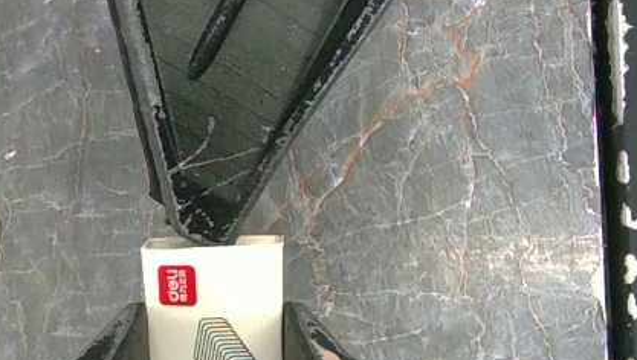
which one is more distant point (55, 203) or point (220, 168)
point (55, 203)

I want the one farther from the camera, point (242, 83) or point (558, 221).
point (558, 221)

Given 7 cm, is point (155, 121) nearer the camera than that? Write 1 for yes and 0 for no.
0

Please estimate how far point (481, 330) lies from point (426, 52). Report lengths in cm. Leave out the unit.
10.2

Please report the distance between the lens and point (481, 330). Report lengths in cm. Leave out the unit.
22.2

